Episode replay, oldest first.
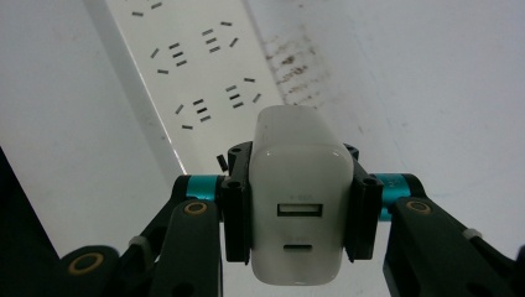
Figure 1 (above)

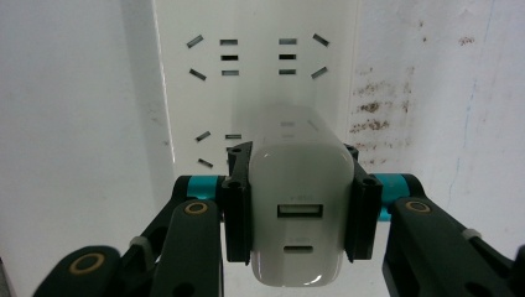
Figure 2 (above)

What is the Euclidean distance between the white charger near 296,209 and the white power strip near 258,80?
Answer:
Around 6.3 cm
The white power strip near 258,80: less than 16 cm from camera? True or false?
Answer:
True
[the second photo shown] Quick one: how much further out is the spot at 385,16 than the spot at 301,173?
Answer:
Around 6.2 cm
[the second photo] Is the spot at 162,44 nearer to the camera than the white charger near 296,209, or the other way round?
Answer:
The white charger near 296,209
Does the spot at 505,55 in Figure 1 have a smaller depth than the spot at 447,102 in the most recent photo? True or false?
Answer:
False
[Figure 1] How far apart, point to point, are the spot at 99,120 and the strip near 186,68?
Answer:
Around 8.9 cm
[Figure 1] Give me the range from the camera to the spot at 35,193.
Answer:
Around 21.9 cm
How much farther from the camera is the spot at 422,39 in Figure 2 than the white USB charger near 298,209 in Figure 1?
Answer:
6.2 cm
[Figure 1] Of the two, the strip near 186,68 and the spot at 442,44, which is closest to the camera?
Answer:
The strip near 186,68
